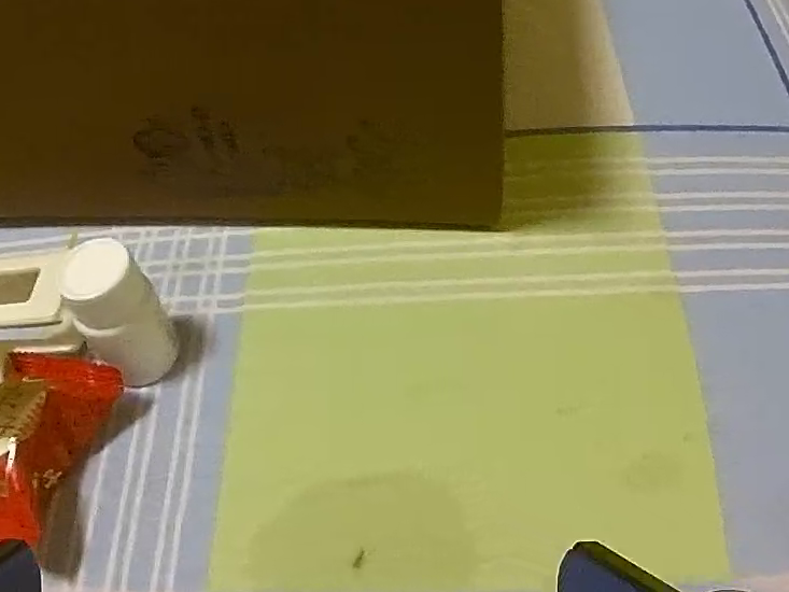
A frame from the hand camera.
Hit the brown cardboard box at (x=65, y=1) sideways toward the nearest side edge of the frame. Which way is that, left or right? left
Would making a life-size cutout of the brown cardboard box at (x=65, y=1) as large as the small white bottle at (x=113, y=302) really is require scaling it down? yes
